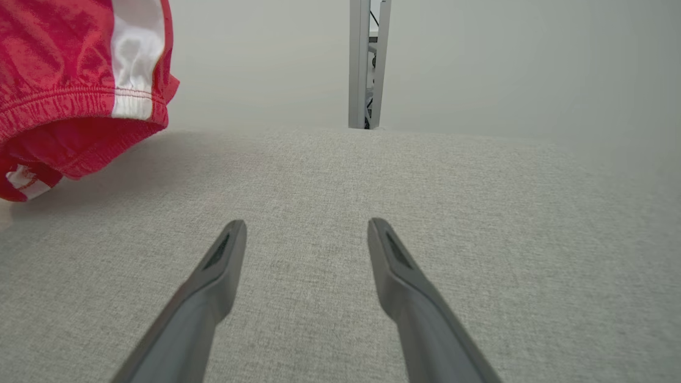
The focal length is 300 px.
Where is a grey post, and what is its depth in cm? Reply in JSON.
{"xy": [361, 43], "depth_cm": 55.3}
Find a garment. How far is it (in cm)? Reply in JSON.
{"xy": [34, 67], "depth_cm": 17.0}
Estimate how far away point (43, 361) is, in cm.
14.2
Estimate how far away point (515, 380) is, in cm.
12.6
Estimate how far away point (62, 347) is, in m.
0.147
